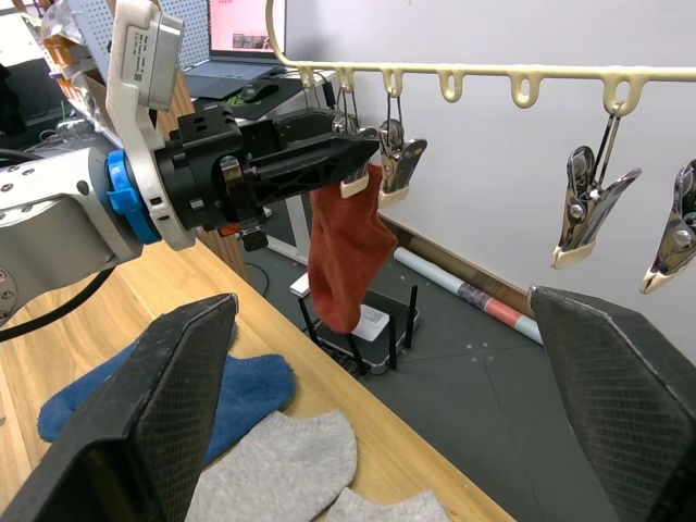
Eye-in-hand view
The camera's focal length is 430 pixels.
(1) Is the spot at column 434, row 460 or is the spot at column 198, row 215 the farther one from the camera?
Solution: spot at column 434, row 460
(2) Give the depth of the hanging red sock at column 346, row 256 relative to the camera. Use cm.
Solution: 31.7
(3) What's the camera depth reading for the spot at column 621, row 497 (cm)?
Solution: 7.1
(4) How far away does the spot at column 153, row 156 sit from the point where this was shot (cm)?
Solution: 20.5
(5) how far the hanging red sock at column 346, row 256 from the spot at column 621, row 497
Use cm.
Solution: 25.4
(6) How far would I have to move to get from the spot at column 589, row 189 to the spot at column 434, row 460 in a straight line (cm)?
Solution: 22.7
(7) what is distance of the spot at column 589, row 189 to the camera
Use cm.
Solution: 16.5
